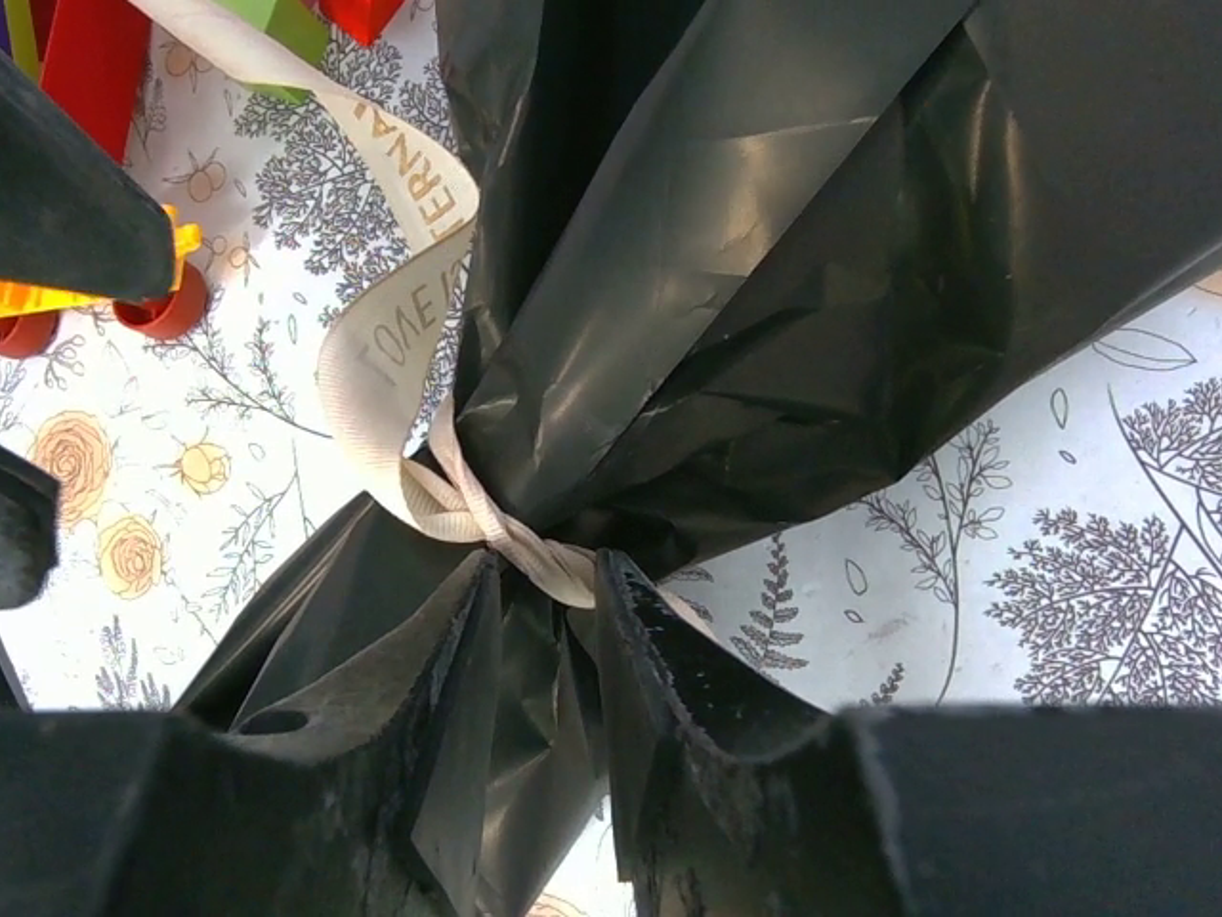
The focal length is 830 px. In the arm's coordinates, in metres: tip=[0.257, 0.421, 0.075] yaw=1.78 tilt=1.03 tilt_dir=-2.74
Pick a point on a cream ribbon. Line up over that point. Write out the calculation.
Cream ribbon: pixel (377, 354)
Where the gripper would land: (545, 569)
Error right in the image ≈ -0.036 m
Error up in the image ≈ 0.042 m
Image right, in the arm's axes = (cos(yaw), sin(yaw)) = (cos(1.78), sin(1.78)) = (-0.208, 0.978)
Image up, in the arm's axes = (-sin(yaw), cos(yaw)) = (-0.978, -0.208)
Move = error right × image right + error up × image up = -0.036 × (-0.208, 0.978) + 0.042 × (-0.978, -0.208) = (-0.034, -0.044) m
Target = tip + move = (0.257, 0.421) + (-0.034, -0.044) = (0.223, 0.377) m
Distance to move = √((-0.034)² + (-0.044)²) = 0.056 m
Already lined up (within 0.02 m)? 0.056 ≥ 0.02, so no
